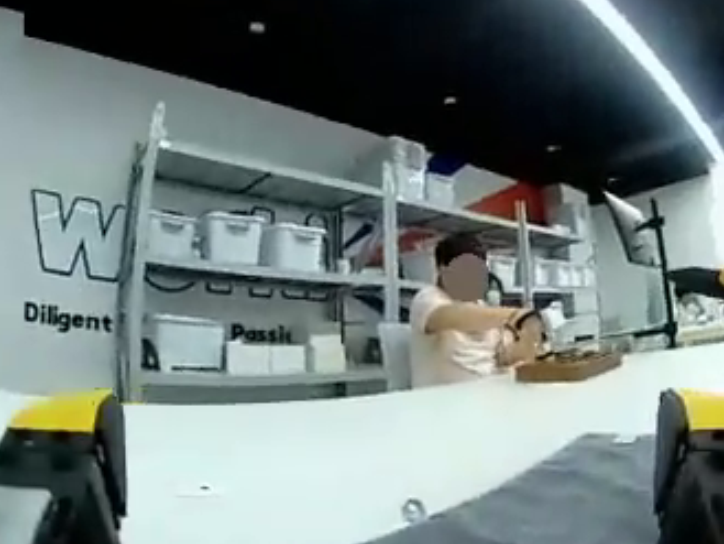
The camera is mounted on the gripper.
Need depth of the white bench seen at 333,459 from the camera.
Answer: 0.64m.
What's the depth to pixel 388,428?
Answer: 0.85m.
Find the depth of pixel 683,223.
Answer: 4.84m.
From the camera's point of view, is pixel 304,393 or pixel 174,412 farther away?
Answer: Pixel 304,393.
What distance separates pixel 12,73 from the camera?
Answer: 2.09m.
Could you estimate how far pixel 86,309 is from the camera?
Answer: 2.37m.
